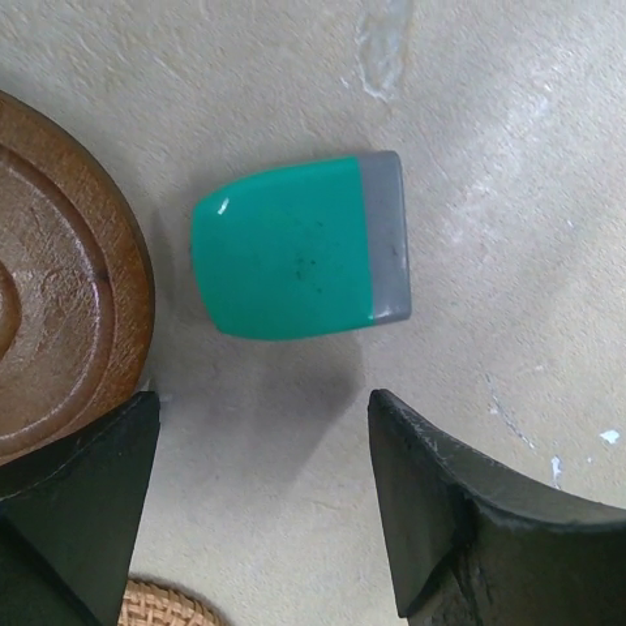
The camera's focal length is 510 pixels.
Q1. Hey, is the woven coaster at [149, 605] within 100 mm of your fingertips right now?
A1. Yes.

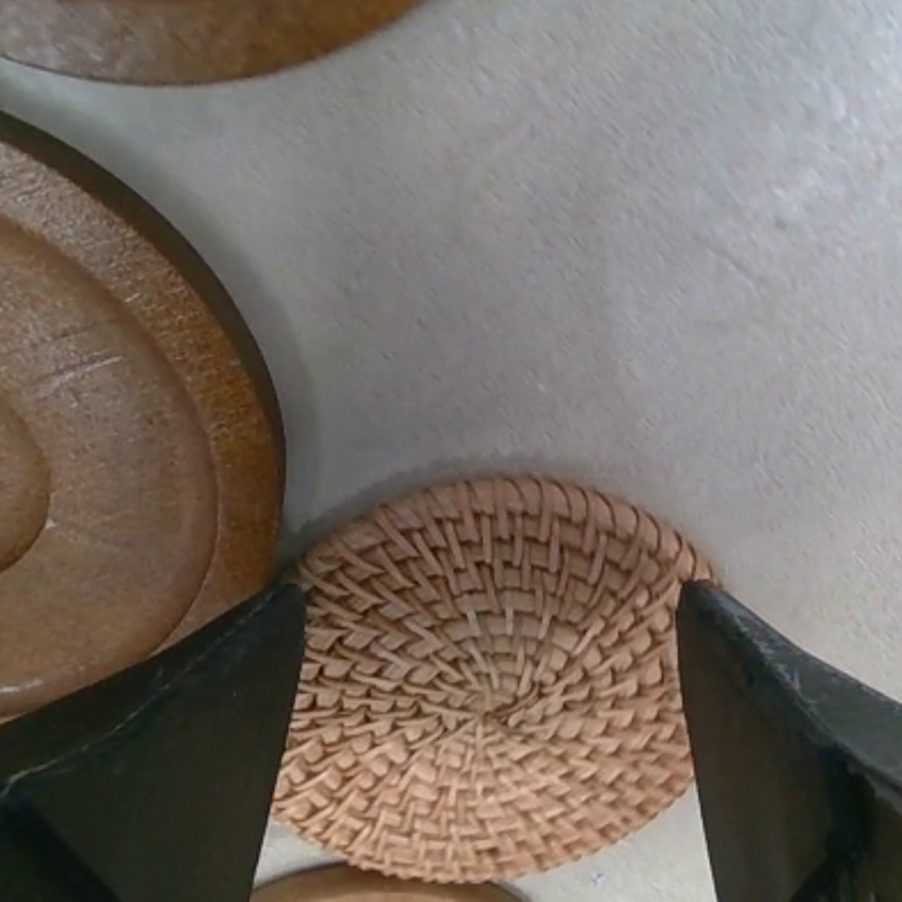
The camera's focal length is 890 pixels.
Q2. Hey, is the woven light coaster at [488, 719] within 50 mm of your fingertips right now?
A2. Yes.

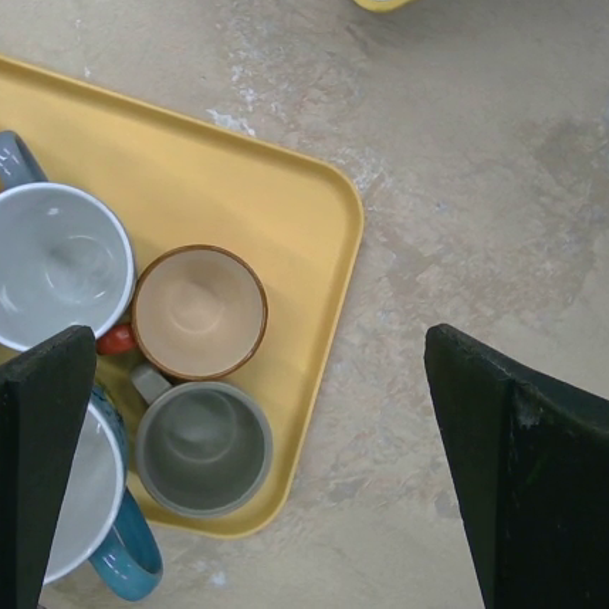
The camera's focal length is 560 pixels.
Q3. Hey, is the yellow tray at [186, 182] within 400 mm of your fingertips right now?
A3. Yes.

